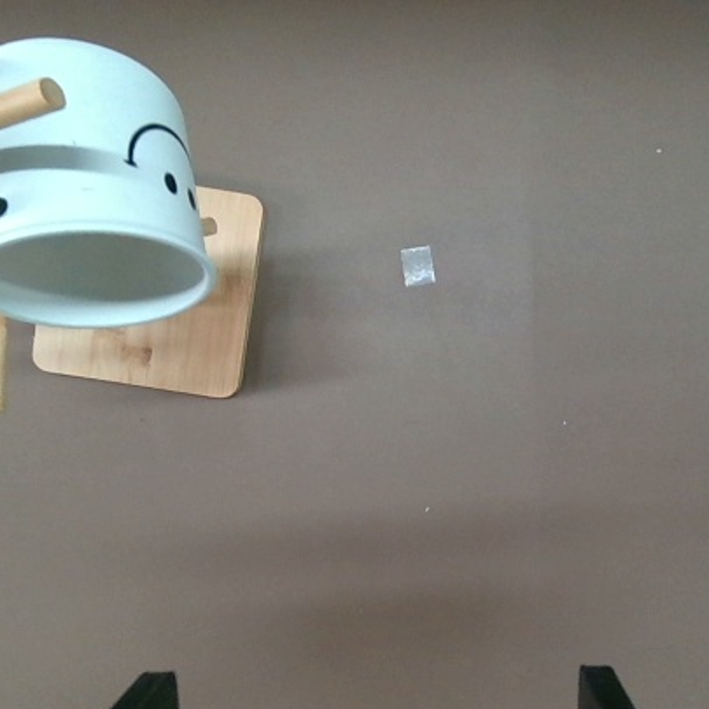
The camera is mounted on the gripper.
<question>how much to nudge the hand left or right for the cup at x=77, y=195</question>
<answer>left by 117 millimetres</answer>
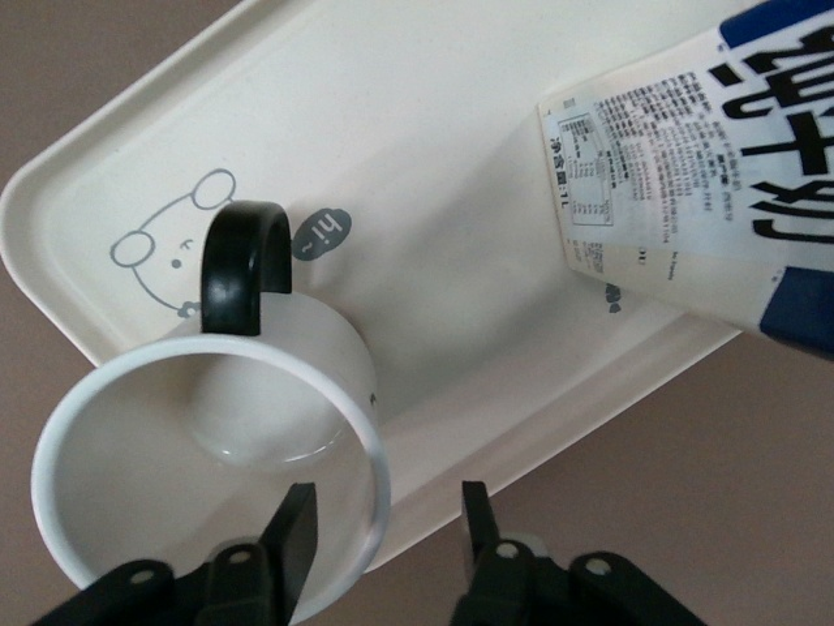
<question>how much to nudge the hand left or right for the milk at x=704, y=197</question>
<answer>right by 83 millimetres</answer>
